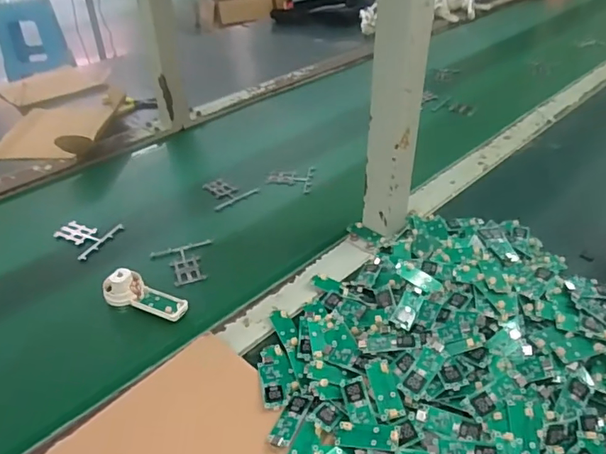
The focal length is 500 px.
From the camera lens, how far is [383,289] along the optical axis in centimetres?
46.9

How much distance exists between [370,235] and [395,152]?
111 mm

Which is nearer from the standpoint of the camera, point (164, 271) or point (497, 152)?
point (164, 271)

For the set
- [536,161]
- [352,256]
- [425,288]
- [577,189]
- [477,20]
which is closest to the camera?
[425,288]

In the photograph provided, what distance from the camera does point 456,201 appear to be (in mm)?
638

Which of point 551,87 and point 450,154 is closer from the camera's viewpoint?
point 450,154

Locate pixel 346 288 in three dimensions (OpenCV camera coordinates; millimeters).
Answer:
(44, 62, 500)

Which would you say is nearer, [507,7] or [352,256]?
[352,256]

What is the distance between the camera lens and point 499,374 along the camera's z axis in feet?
1.300

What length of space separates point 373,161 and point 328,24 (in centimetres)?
86.8

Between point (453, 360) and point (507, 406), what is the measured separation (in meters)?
0.051

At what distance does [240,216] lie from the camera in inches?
25.15

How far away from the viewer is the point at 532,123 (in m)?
0.828

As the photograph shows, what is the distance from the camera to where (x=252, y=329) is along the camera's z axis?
1.561 ft

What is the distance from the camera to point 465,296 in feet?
1.509

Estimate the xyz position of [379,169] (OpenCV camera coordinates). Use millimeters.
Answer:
(83, -62, 538)

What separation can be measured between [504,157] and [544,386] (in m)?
0.427

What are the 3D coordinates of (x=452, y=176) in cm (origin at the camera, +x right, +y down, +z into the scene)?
(20.9, -7.1, 69.5)

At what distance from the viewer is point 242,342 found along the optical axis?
0.459 meters

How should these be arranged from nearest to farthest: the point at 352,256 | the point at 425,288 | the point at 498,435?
the point at 498,435 → the point at 425,288 → the point at 352,256

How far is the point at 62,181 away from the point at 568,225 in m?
0.687

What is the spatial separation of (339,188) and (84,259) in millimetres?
334

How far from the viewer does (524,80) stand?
0.971m
